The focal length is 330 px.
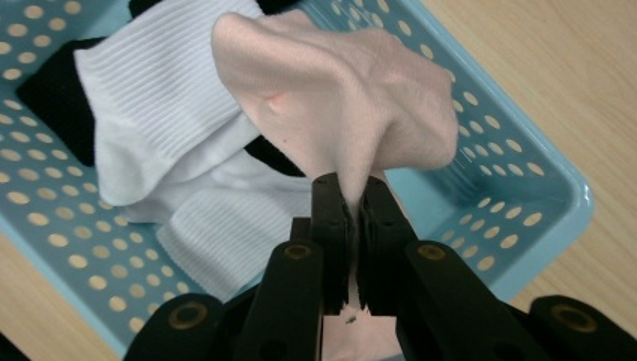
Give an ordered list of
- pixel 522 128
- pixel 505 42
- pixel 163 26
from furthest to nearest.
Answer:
1. pixel 505 42
2. pixel 163 26
3. pixel 522 128

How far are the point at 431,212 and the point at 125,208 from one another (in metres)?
0.204

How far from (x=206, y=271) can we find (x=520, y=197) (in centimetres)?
19.6

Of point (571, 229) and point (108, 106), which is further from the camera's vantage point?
point (108, 106)

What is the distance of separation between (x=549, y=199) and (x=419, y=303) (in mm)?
129

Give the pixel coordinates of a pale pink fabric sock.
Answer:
[338, 98]

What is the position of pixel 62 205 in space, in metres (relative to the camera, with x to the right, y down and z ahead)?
(-0.146, 0.014, 0.185)

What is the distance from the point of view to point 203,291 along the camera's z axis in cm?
22.6

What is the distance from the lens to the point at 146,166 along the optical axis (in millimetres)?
194

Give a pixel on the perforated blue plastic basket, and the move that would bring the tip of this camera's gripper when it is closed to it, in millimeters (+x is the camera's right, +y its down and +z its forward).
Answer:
(526, 218), offset (92, 12, 45)

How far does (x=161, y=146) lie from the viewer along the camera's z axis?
19.3 cm

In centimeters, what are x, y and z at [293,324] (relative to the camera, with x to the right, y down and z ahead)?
(-0.4, 2.3, 5.2)

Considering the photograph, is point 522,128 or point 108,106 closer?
point 522,128

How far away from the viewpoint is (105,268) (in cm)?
17.8

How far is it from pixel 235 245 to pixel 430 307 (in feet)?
0.591

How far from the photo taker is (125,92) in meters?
0.180

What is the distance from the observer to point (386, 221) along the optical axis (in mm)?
80

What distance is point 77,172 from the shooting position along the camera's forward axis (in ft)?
0.705

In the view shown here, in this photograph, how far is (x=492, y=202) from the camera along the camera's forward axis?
0.638 feet
